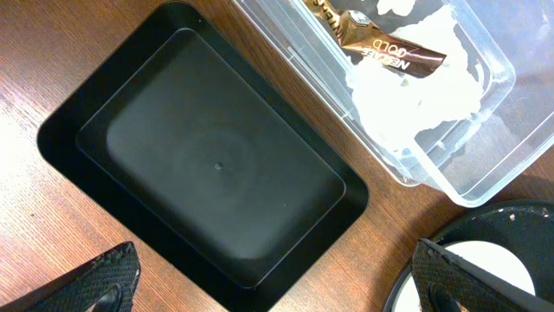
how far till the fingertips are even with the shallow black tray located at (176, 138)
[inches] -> About 7.8 in.
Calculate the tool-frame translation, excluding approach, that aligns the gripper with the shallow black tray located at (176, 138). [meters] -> Left 0.105 m; down 0.039 m.
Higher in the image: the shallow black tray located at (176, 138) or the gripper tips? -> The shallow black tray located at (176, 138).
